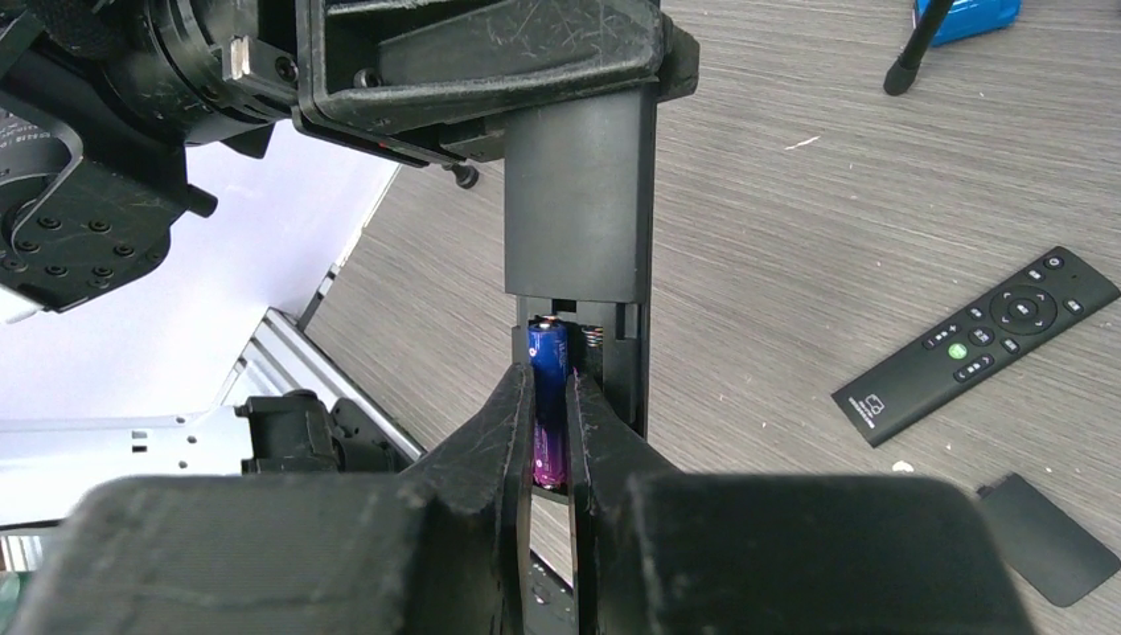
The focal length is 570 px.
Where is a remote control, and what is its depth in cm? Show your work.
Location: (1056, 291)
Edge pixels: (956, 312), (994, 372)
Apparent size = sqrt((994 - 956)^2 + (372 - 312)^2) = 71 px
Physical size: about 3.9 cm
Distance = focal length * physical size / apparent size = 570 * 3.9 / 71 = 31.3 cm
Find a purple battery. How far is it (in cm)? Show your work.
Location: (546, 343)
Edge pixels: (546, 318), (555, 488)
Apparent size = sqrt((555 - 546)^2 + (488 - 318)^2) = 170 px
Physical size: about 3.9 cm
Distance = focal length * physical size / apparent size = 570 * 3.9 / 170 = 13.1 cm
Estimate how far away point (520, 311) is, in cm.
14.3
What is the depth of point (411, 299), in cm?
59.9
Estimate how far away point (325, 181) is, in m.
0.69
